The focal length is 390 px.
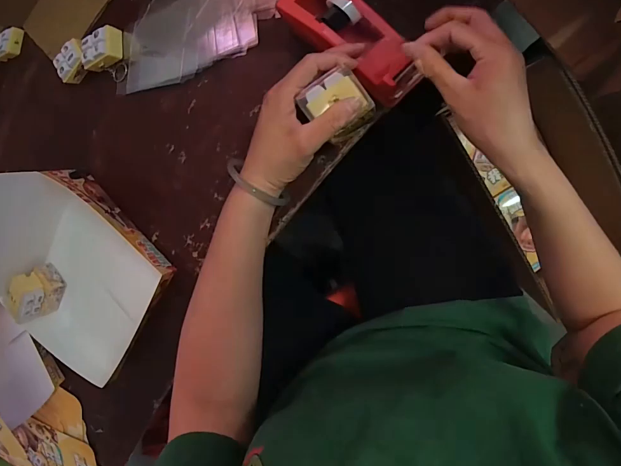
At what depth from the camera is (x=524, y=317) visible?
1.352 feet

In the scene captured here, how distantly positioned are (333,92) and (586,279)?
273mm

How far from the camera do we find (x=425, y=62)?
0.873 ft

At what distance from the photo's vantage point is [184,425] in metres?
0.31

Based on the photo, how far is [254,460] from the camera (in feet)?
0.76

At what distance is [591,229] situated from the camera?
10.64 inches

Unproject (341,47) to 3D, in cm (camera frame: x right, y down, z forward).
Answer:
(1.8, -16.1, 31.3)

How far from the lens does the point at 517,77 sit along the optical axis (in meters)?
0.24

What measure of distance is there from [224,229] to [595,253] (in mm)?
327

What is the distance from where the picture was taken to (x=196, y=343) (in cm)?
33.2

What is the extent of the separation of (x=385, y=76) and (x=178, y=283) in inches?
12.84

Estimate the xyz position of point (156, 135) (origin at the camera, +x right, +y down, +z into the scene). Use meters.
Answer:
(-0.186, -0.117, 0.431)

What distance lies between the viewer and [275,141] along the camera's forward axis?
0.32m

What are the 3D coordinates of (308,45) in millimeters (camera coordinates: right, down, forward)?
(-12, -200, 385)

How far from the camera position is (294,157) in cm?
31.4
